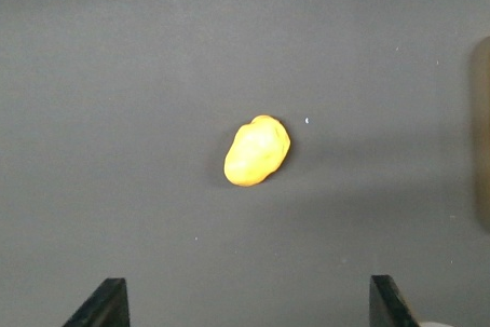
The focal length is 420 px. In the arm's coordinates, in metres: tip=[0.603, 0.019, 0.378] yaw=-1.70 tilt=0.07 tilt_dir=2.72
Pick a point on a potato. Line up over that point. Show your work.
Potato: at (255, 152)
Going straight down, the gripper lands at: (273, 153)
Error right in the picture ~ -0.022 m
Error up in the picture ~ 0.001 m
Picture right, in the arm's axes = (cos(yaw), sin(yaw)) = (cos(-1.70), sin(-1.70)) = (-0.129, -0.992)
Picture up, in the arm's axes = (-sin(yaw), cos(yaw)) = (0.992, -0.129)
Move = error right * picture right + error up * picture up = -0.022 * (-0.129, -0.992) + 0.001 * (0.992, -0.129) = (0.004, 0.022) m
New position = tip + move = (0.603, 0.019) + (0.004, 0.022) = (0.607, 0.041) m
Distance to move = sqrt(0.004**2 + 0.022**2) = 0.022 m
Lined up already (within 0.02 m)? 0.022 >= 0.02, so no
